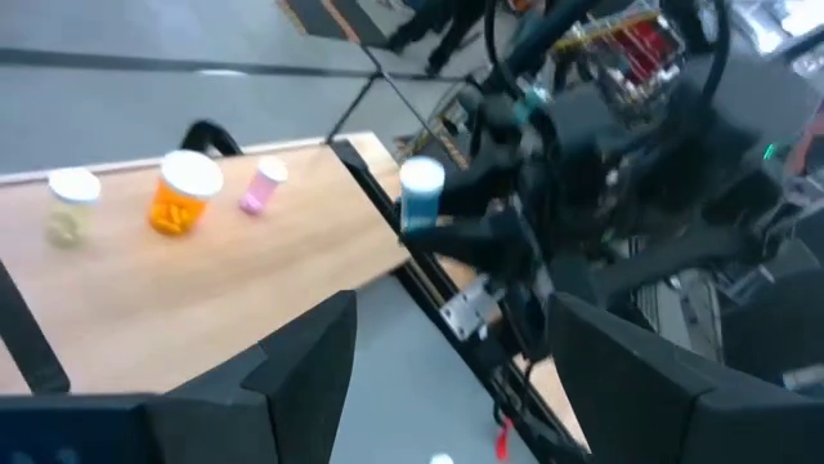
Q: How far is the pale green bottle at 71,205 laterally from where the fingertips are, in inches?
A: 9.4 to the left
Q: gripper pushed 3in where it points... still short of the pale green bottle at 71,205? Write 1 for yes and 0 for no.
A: 1
